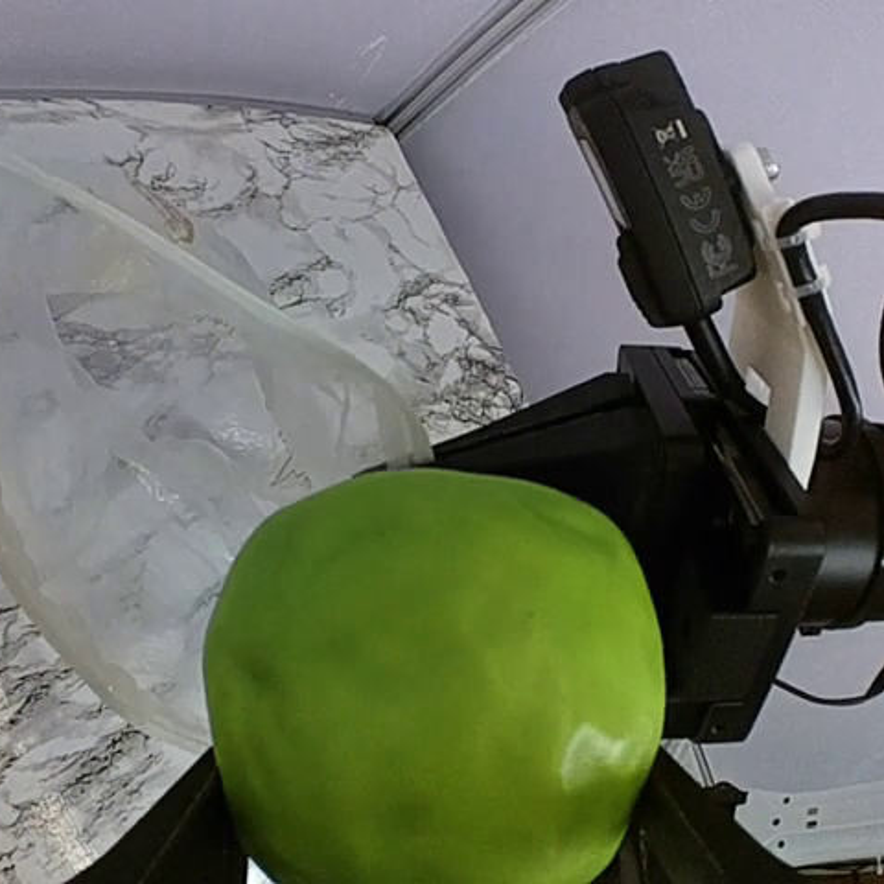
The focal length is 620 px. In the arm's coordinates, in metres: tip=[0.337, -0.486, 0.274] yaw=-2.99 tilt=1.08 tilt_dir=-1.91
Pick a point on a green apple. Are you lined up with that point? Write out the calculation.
Green apple: pixel (437, 662)
Spot straight below the gripper: (431, 777)
Gap right in the image ≈ -0.020 m
Gap up in the image ≈ 0.016 m
Image right, in the arm's axes = (cos(yaw), sin(yaw)) = (cos(-2.99), sin(-2.99)) = (-0.989, -0.151)
Image up, in the arm's axes = (-sin(yaw), cos(yaw)) = (0.151, -0.989)
Move = gap right * image right + gap up * image up = -0.020 * (-0.989, -0.151) + 0.016 * (0.151, -0.989) = (0.022, -0.013) m
Target = tip + move = (0.337, -0.486) + (0.022, -0.013) = (0.359, -0.499) m
Distance to move = sqrt(0.022^2 + (-0.013)^2) = 0.026 m
Lined up (within 0.02 m)? 0.026 >= 0.02, so no
